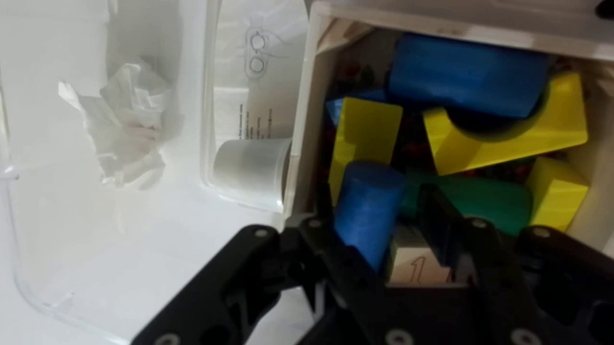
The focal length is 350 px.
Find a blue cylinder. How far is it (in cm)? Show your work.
Pixel: (374, 185)
Edge pixels: (337, 204), (394, 222)
Size in the image = sqrt((394 - 337)^2 + (222 - 204)^2) = 60 px
True size ≈ 2.8 cm
Depth = focal length * true size / size in the image = 350 * 2.8 / 60 = 16.3 cm
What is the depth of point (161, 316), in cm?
8.3
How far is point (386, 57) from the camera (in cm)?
18.8
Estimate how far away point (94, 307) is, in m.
0.33
